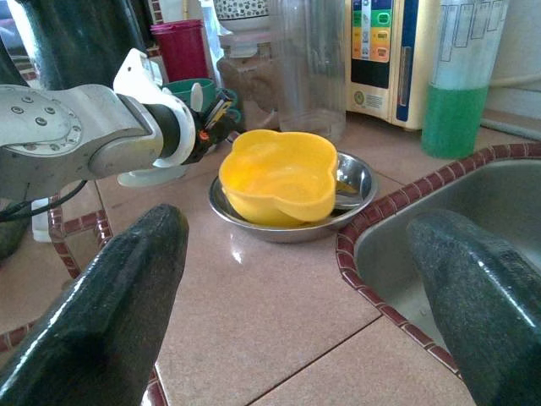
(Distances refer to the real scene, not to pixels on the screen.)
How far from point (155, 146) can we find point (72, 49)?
0.275m

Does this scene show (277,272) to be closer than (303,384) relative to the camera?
No

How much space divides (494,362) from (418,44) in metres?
0.400

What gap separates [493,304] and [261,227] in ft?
0.736

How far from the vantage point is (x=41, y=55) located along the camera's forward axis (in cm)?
42.2

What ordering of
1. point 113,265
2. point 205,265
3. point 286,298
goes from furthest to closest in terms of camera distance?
point 205,265, point 286,298, point 113,265

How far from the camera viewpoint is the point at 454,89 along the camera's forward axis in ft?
1.185

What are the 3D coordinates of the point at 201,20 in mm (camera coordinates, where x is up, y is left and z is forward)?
(376, 145, 713)

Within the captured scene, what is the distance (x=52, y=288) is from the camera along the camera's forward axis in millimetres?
446

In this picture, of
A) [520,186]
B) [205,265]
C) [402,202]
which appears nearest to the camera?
[205,265]

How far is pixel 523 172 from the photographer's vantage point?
40.2 centimetres

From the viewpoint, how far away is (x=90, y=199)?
0.421 m

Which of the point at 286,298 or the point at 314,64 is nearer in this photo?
the point at 286,298

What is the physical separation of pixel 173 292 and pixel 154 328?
14 mm

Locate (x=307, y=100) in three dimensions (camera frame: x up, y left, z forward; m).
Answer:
(0.129, -0.049, 0.445)

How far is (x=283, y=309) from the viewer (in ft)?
0.793

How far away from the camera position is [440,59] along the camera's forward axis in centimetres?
36.0

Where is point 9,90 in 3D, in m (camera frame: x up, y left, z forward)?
(0.062, 0.149, 0.194)

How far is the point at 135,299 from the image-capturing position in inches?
2.56

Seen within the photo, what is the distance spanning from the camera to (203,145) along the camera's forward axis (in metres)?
0.306

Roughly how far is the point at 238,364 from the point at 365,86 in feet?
1.315

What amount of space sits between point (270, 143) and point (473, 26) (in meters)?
0.228

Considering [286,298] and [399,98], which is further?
[399,98]
